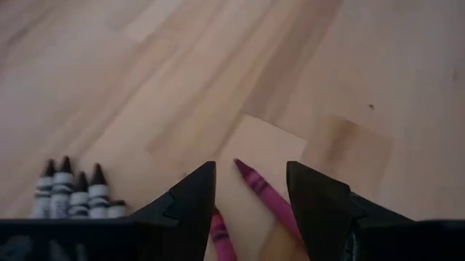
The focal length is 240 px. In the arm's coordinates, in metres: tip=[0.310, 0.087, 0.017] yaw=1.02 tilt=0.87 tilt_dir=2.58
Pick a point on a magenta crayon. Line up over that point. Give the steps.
Magenta crayon: at (256, 184)
Spot straight below the gripper: (252, 188)
Error right in the image ≈ 0.002 m
Error up in the image ≈ 0.002 m
Image right, in the arm's axes = (cos(yaw), sin(yaw)) = (cos(1.02), sin(1.02)) = (0.523, 0.852)
Image up, in the arm's axes = (-sin(yaw), cos(yaw)) = (-0.852, 0.523)
Move = error right * image right + error up * image up = 0.002 * (0.523, 0.852) + 0.002 * (-0.852, 0.523) = (-0.001, 0.003) m
New position = tip + move = (0.310, 0.087) + (-0.001, 0.003) = (0.309, 0.090) m
Length of the move = sqrt((-0.001)^2 + 0.003^2) = 0.003 m
Lined up before the move (within 0.02 m)? 0.003 < 0.02, so yes
